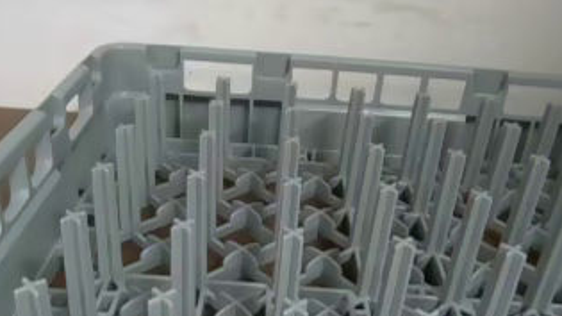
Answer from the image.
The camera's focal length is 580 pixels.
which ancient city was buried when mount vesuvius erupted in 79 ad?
pompeii
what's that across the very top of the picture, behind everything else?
it's a plain whitish surface.
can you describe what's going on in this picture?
a grey plastic dish rack with rows of upright pegs fills most of the view. its base is an open lattice, with bits of a brown surface showing through the gaps. behind it is a plain, pale background.
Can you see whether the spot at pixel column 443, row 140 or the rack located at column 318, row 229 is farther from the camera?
spot at pixel column 443, row 140
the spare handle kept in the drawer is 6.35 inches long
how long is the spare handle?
6.35 inches
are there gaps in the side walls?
yes, there are
